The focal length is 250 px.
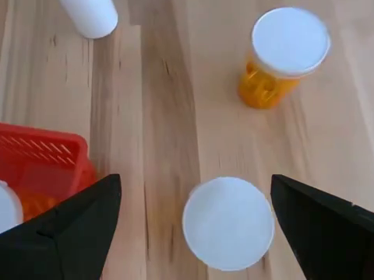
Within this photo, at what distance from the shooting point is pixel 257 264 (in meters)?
0.179

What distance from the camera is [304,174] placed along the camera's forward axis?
196mm

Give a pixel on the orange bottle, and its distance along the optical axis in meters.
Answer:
(284, 54), 0.150 meters

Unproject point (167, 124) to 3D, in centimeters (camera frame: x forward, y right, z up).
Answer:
(20.7, -1.6, 1.2)

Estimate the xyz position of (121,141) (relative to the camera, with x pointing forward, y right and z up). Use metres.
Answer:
(0.204, -0.053, -0.001)

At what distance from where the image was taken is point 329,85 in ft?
0.706

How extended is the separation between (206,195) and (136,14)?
19.2 centimetres

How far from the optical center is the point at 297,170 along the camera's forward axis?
19.7cm

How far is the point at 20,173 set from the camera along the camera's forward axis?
194 mm

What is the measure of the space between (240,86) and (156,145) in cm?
8.4

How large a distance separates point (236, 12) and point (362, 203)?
0.191 meters

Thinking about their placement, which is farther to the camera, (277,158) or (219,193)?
(277,158)

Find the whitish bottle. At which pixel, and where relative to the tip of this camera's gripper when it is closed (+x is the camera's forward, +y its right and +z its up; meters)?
(89, 15), offset (0.093, -0.086, 0.121)

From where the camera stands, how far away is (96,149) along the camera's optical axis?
0.202 meters

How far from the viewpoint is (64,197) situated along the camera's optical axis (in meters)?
0.190

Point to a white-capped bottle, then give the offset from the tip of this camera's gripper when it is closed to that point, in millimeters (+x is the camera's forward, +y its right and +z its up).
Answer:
[227,223], offset (14, 14, -22)

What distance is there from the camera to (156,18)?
0.234 metres

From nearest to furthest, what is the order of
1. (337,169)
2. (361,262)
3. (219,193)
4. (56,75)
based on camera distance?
(361,262), (219,193), (337,169), (56,75)

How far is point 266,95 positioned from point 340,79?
0.080m

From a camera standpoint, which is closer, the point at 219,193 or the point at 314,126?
the point at 219,193
